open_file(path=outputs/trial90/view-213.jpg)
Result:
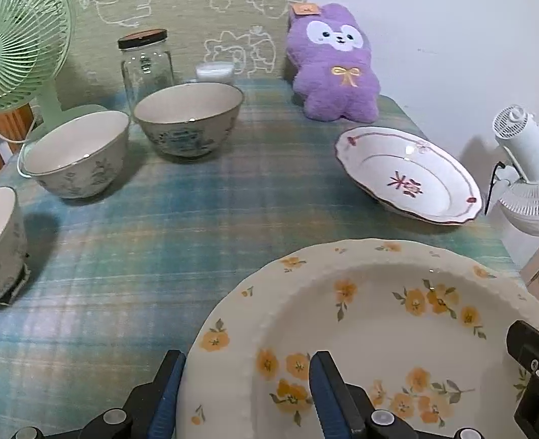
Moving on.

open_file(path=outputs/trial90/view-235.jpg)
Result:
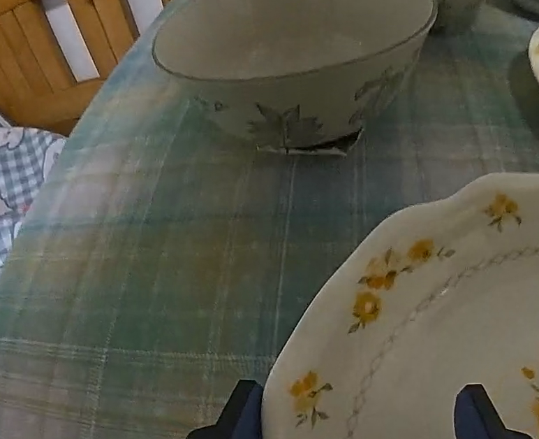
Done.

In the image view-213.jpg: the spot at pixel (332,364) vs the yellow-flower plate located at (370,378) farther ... yellow-flower plate located at (370,378)
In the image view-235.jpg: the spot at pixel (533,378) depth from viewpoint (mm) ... 120
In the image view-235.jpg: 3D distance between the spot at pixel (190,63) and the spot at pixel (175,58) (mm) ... 10
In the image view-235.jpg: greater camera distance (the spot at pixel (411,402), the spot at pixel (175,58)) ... spot at pixel (175,58)
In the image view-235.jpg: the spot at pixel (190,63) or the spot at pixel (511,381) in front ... spot at pixel (511,381)
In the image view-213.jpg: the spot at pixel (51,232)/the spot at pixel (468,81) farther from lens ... spot at pixel (468,81)
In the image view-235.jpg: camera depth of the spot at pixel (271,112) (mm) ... 158
